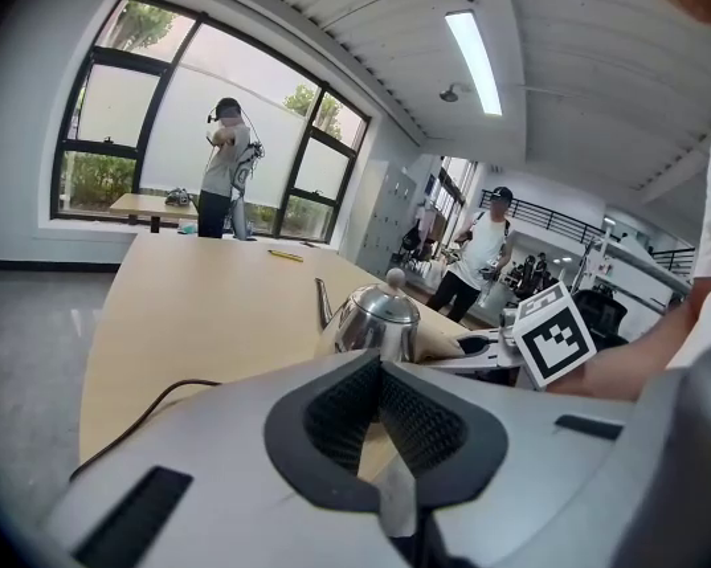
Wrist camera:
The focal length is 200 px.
Between the kettle at (x=378, y=322) and the spot at (x=515, y=106), the distance is 2.73 m.
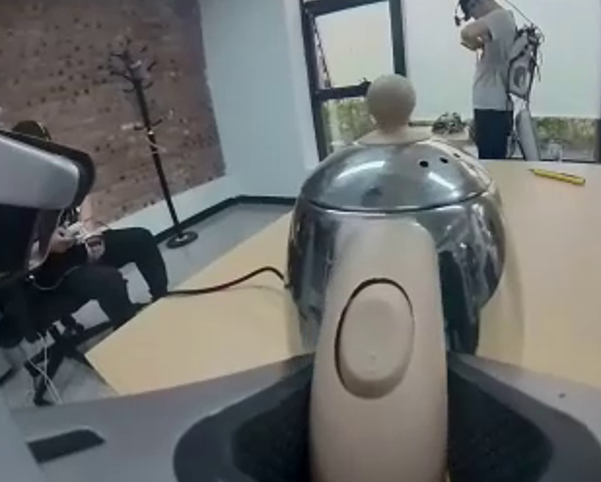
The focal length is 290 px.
Between the spot at (x=203, y=47) and the spot at (x=353, y=90), the distance is 1.71 m.
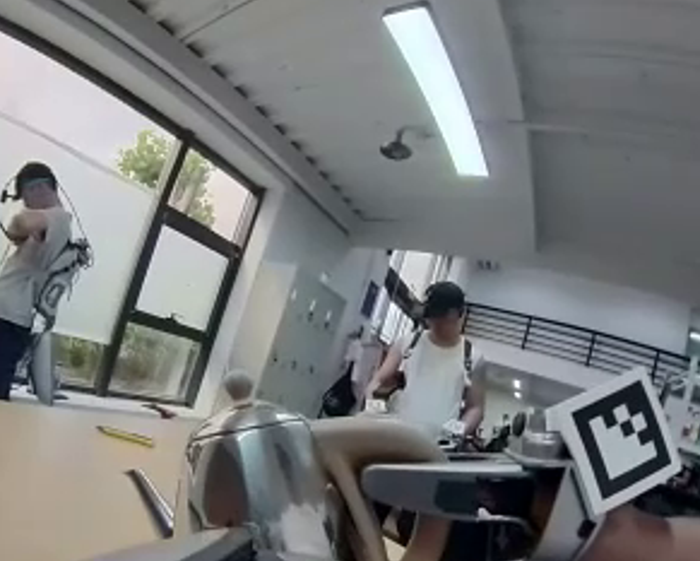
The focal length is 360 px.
Between the spot at (x=42, y=309) and the spot at (x=179, y=437), the distance is 0.96 m.
